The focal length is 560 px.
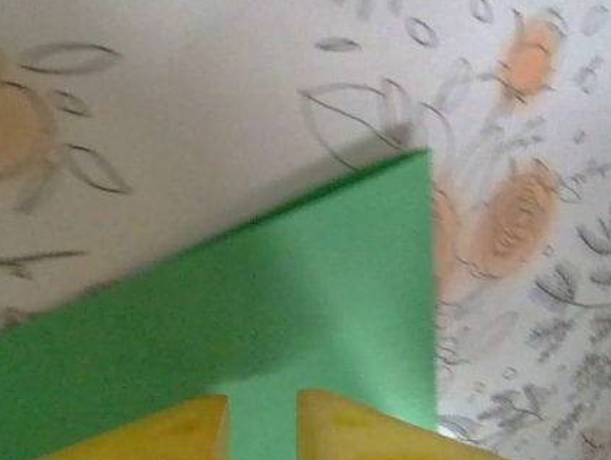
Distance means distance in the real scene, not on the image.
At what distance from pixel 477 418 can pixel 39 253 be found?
13.2cm

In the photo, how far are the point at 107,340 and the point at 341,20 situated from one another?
0.062 metres

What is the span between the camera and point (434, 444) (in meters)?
0.074

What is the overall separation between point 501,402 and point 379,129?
103 millimetres

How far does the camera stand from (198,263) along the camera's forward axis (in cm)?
8.8

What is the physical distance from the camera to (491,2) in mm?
108

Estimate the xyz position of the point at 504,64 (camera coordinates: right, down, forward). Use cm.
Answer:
(4.0, -3.4, 11.7)

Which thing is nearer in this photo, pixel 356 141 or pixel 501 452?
pixel 356 141

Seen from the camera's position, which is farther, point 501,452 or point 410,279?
point 501,452

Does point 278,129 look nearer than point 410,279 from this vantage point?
Yes

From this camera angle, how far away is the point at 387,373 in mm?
128

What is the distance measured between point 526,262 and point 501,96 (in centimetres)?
4.9

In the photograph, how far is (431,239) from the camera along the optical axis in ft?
0.390

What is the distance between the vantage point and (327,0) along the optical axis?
0.086 meters

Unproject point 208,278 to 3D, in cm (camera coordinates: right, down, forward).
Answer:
(-1.6, 0.8, 9.0)

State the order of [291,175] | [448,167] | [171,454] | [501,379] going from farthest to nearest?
[501,379]
[448,167]
[291,175]
[171,454]

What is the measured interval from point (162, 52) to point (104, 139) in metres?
0.014

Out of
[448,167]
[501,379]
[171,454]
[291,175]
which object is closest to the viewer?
[171,454]

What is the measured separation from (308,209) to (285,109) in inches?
0.70

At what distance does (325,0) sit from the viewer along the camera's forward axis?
3.38 inches

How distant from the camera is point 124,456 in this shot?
0.070 m

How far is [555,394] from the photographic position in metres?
0.187

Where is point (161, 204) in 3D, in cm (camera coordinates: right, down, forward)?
(-2.1, -0.4, 8.1)
